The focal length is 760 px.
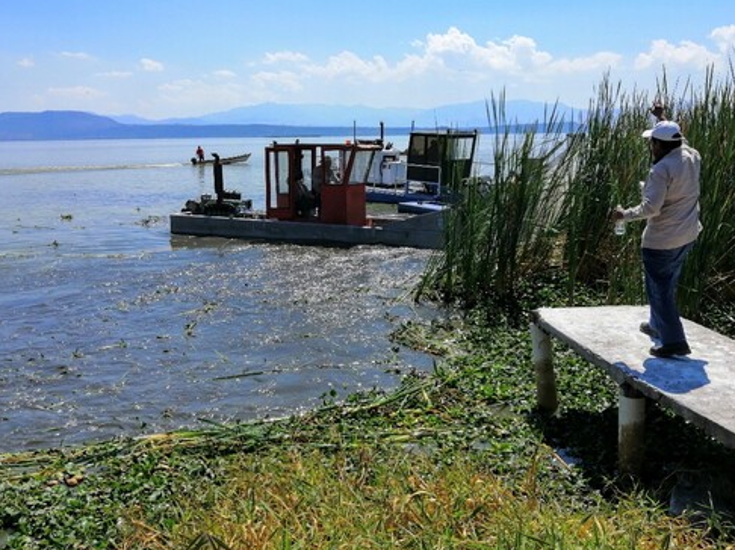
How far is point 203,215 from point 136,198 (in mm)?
16705

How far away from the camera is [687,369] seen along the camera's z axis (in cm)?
501

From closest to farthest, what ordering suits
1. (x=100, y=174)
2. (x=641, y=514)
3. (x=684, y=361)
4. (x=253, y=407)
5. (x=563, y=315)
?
(x=641, y=514) → (x=684, y=361) → (x=563, y=315) → (x=253, y=407) → (x=100, y=174)

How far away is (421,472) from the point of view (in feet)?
16.2

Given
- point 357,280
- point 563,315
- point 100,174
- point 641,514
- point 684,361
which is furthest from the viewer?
point 100,174

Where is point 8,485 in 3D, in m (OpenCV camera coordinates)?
(-2.51, 1.47, 5.31)

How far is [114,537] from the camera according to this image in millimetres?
4424

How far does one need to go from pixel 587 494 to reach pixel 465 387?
229cm

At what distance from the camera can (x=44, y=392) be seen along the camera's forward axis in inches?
315

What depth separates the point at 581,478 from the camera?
5.12m

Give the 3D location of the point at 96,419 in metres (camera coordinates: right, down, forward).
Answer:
(-2.55, 1.36, 7.14)

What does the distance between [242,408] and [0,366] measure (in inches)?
142

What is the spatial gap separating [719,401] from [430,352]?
181 inches

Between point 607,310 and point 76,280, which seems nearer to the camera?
point 607,310

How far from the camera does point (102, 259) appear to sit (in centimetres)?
1730

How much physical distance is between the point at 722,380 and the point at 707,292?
373cm

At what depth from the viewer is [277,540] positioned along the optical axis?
3674mm

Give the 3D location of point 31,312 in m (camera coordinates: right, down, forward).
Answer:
(-5.34, 0.59, 11.97)

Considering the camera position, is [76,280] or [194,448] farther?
[76,280]

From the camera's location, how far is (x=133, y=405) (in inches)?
295

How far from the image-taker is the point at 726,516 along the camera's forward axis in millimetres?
4316

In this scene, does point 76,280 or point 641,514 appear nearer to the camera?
point 641,514

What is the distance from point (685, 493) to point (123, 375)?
6.03 metres
